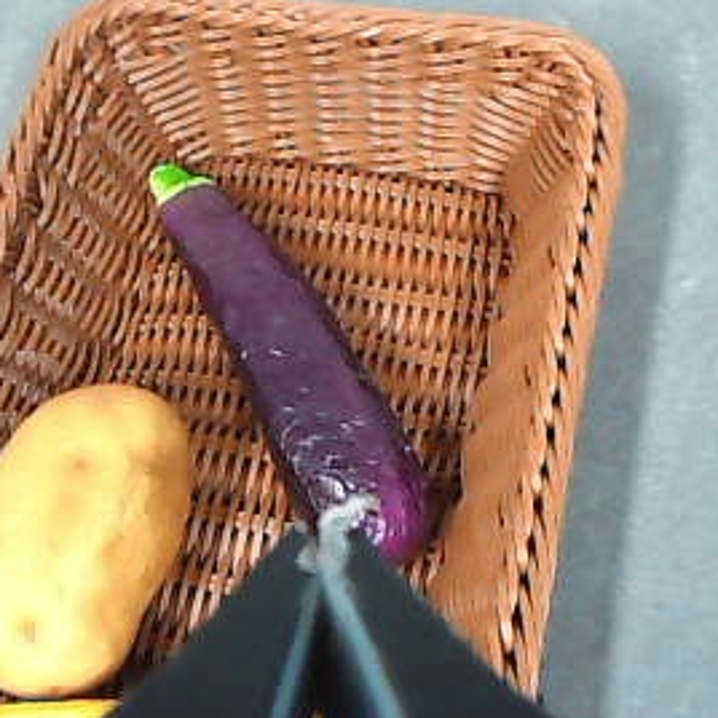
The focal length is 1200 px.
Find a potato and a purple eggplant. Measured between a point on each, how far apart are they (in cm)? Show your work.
Potato: at (76, 521), depth ≈ 33.1 cm
Purple eggplant: at (336, 440), depth ≈ 35.2 cm
Gap in the image plane ≈ 7.4 cm
Depth gap = 35.2 - 33.1 = 2.1 cm
Total distance = sqrt(gap in the image plane^2 + depth gap^2) = sqrt(7.4^2 + 2.1^2) = 7.7 cm
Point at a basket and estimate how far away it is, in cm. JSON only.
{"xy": [427, 159], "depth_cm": 42.7}
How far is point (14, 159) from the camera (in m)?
0.391
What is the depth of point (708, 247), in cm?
41.8
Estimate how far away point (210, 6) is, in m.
0.407
